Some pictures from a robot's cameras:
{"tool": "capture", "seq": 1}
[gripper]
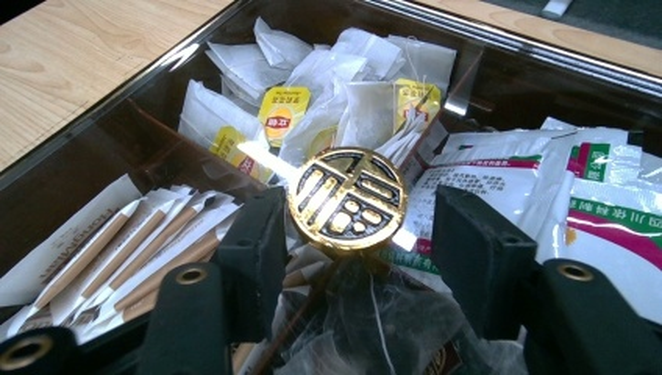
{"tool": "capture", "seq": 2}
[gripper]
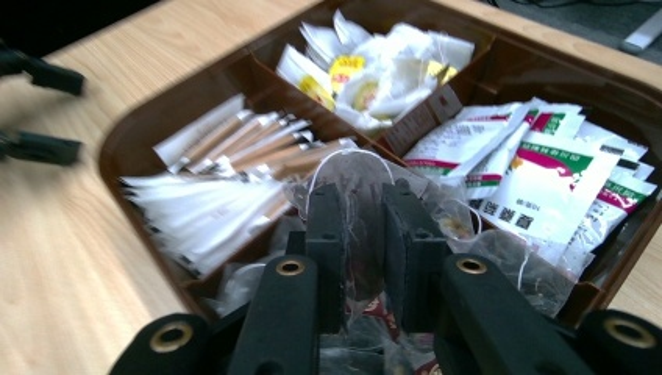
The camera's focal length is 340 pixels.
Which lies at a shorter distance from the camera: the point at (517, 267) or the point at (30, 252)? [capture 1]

the point at (517, 267)

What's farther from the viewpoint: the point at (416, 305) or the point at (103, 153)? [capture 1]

the point at (103, 153)

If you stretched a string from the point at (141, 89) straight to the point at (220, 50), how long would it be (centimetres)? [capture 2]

around 8.8 centimetres

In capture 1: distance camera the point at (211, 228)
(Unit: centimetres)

around 14.0 centimetres

